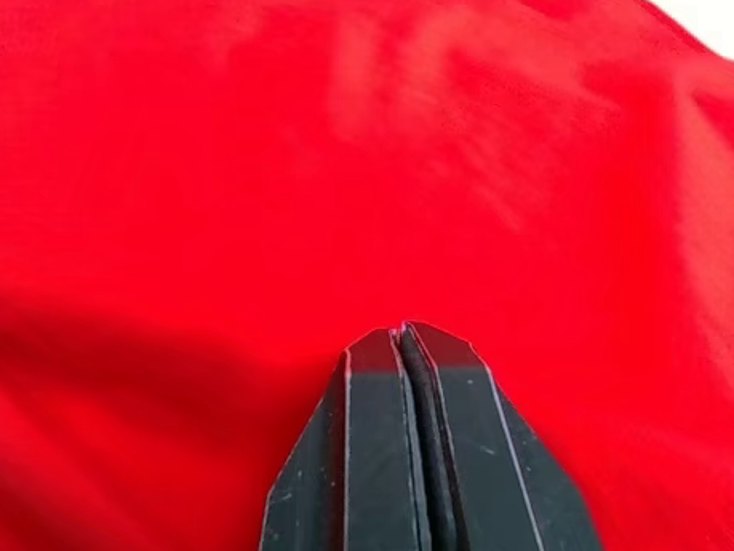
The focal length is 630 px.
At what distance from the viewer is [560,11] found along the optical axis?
197 mm

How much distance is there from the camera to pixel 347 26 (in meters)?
0.16

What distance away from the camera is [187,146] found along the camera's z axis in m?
0.13

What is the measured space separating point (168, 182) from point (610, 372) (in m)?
0.09

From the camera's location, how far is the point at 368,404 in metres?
0.07

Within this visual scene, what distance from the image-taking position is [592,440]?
92 millimetres

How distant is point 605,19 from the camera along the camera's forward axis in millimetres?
195

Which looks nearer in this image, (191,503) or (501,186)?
(191,503)

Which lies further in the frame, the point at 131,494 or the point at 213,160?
the point at 213,160

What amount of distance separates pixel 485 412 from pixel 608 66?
0.14 m

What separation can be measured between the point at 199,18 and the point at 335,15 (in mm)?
34

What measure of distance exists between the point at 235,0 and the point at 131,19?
1.06 inches

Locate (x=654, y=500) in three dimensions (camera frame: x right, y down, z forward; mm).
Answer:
(41, 32, 87)

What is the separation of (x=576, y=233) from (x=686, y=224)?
0.076 ft

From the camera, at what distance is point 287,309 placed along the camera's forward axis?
0.10 meters

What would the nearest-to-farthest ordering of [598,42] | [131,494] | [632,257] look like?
1. [131,494]
2. [632,257]
3. [598,42]

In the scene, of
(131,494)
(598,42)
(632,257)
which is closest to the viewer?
(131,494)

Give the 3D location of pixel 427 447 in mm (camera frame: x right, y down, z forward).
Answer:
(6, 18, 67)

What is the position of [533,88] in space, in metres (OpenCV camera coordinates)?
(0.043, -0.048, 0.161)

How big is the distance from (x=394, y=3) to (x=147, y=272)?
0.11m

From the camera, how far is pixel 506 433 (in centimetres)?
6.7

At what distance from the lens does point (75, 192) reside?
0.12m

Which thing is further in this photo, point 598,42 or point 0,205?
point 598,42
